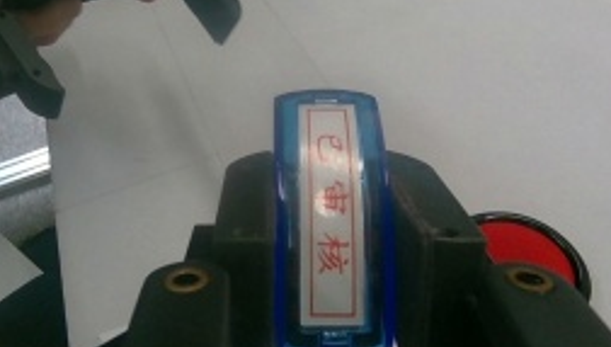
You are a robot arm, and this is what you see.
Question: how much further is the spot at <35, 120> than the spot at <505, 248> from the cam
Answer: 116.0 cm

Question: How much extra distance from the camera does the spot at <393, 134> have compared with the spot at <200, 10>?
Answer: 7.7 cm

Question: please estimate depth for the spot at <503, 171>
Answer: 31.3 cm

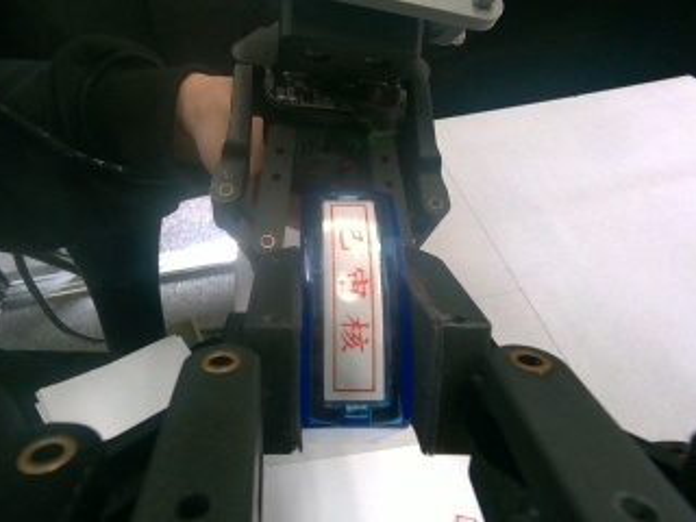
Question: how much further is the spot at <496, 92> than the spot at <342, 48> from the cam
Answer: 100.3 cm

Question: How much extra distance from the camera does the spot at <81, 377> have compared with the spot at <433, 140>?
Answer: 15.2 cm

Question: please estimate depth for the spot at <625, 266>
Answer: 34.7 cm

